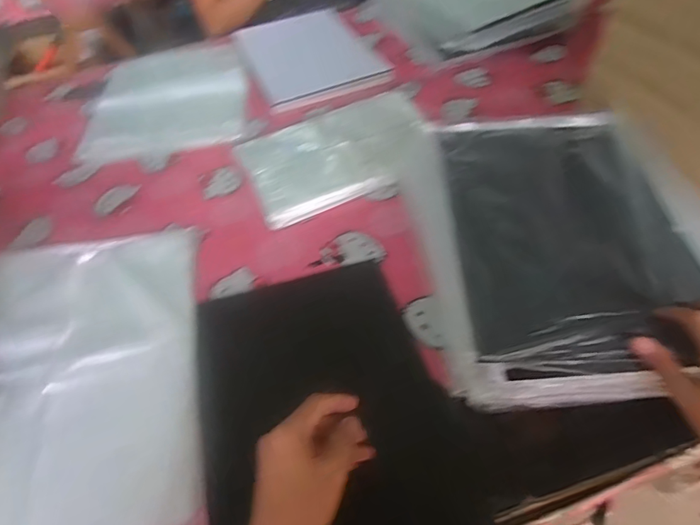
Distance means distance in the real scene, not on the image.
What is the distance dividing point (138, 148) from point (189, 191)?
0.190 meters

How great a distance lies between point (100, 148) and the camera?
0.908m

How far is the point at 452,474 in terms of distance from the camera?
59.6cm

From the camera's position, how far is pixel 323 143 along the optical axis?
32.65 inches

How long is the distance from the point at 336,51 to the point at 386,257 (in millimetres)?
603

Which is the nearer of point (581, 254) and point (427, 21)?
point (581, 254)

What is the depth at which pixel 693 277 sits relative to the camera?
1.690 feet

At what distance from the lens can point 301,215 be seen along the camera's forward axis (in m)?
0.720

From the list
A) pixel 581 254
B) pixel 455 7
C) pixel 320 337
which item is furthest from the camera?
pixel 455 7

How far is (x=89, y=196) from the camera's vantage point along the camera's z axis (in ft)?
2.686

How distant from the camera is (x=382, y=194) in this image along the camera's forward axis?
0.735m

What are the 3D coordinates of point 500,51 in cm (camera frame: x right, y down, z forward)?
(31.3, -44.2, 102.7)

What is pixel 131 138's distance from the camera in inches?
36.12

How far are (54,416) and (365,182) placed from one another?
520mm

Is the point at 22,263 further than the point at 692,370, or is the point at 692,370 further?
the point at 22,263

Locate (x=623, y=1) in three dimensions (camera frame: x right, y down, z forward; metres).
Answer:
(0.353, -0.338, 0.643)

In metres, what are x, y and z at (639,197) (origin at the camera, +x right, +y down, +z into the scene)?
(0.345, -0.077, 0.591)

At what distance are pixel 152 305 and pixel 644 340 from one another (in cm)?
56.0

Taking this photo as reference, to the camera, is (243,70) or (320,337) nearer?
(320,337)

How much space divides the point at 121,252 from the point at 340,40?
70.4 centimetres

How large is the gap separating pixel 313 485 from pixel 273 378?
0.265 metres

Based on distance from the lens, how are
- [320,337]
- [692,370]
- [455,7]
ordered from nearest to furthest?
[692,370], [320,337], [455,7]

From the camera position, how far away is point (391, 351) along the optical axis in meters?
0.635
